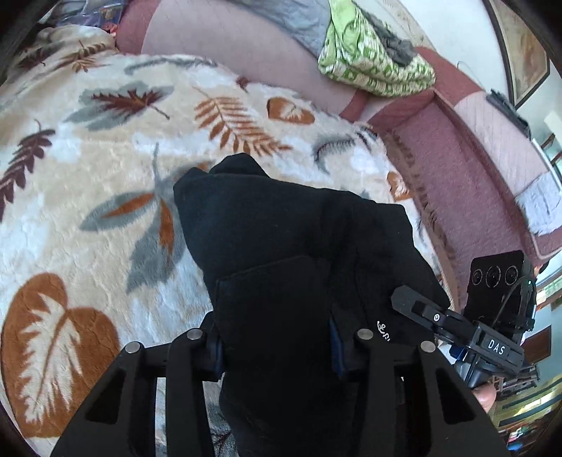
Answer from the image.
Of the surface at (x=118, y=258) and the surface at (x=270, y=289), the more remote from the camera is the surface at (x=118, y=258).
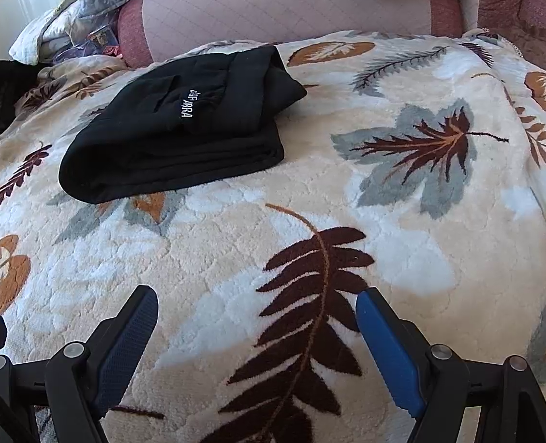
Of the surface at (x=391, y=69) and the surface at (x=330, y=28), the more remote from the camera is the surface at (x=330, y=28).
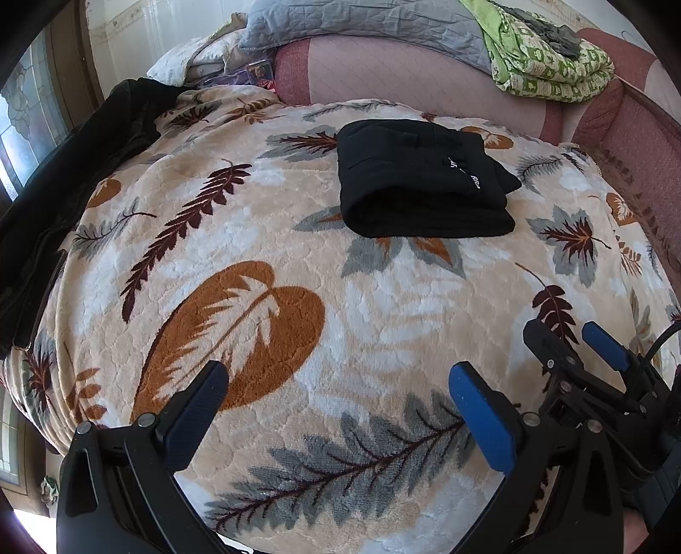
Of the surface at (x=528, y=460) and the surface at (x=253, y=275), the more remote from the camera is the surface at (x=253, y=275).
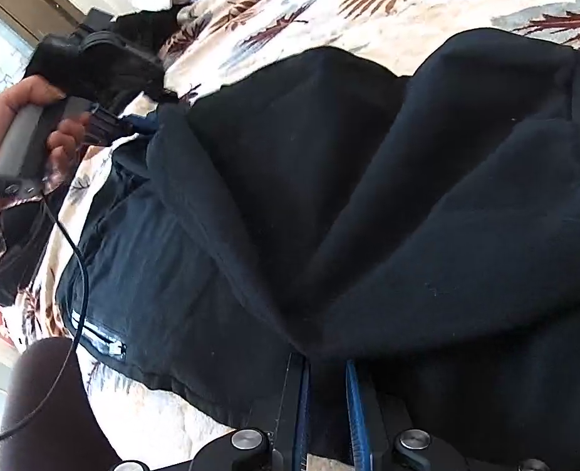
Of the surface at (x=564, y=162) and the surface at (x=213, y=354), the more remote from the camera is the surface at (x=213, y=354).
